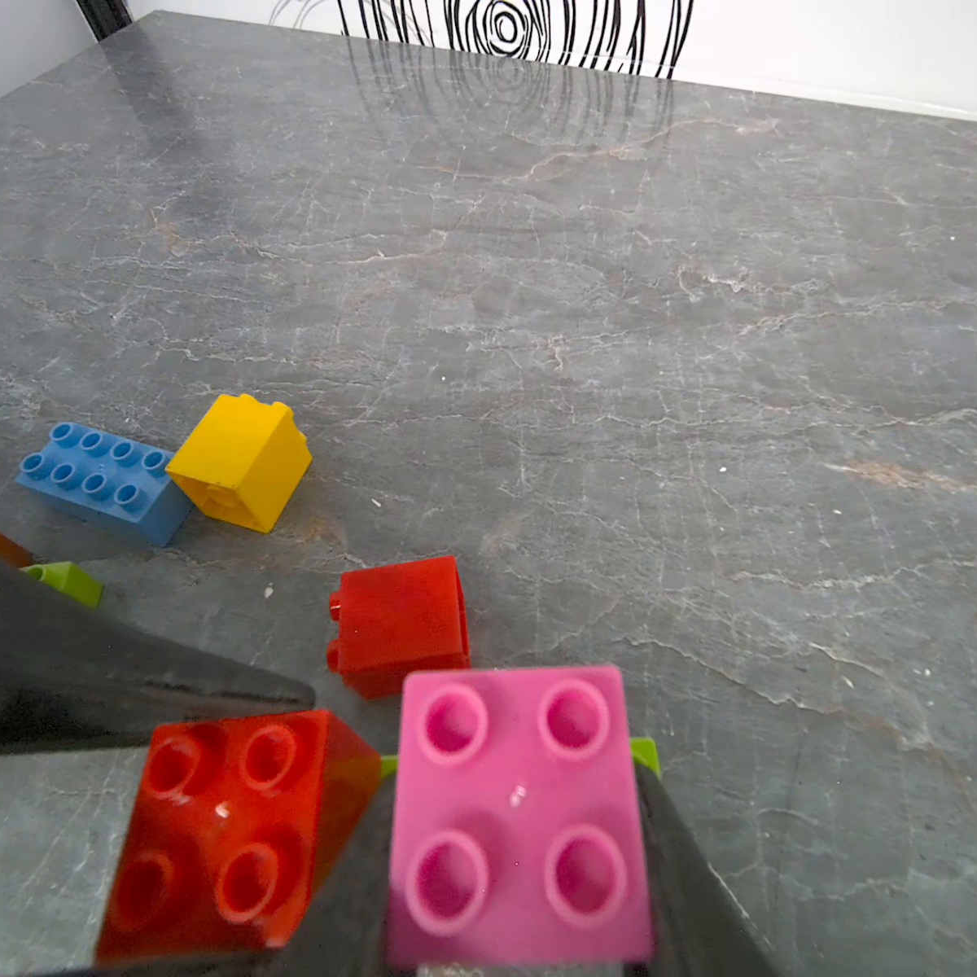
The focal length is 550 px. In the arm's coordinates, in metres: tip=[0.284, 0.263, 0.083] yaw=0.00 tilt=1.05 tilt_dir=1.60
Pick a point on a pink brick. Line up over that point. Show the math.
Pink brick: pixel (516, 813)
Going straight down, the gripper lands at: (518, 798)
Error right in the image ~ 0.001 m
Error up in the image ~ -0.004 m
Image right, in the arm's axes = (cos(yaw), sin(yaw)) = (cos(0.00), sin(0.00)) = (1.000, 0.000)
Image up, in the arm's axes = (-sin(yaw), cos(yaw)) = (0.000, 1.000)
Move = error right * image right + error up * image up = 0.001 * (1.000, 0.000) + (-0.004) * (0.000, 1.000) = (0.001, -0.004) m
Goal = tip + move = (0.284, 0.263) + (0.001, -0.004) = (0.285, 0.259) m
Distance to move = sqrt(0.001**2 + (-0.004)**2) = 0.004 m
Lined up to begin with (within 0.02 m)? 0.004 < 0.02, so yes
